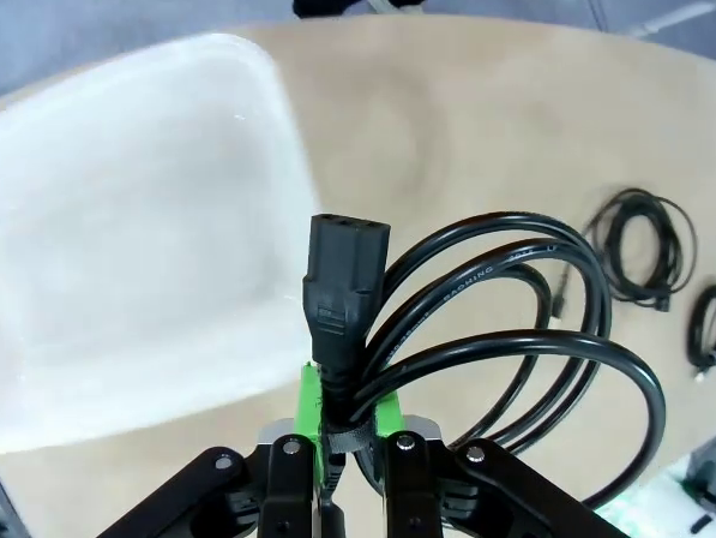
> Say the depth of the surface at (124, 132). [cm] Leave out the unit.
29.1
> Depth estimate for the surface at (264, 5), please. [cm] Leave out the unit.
112.8
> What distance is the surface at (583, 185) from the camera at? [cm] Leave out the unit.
40.4
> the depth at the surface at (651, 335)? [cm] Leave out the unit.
45.0
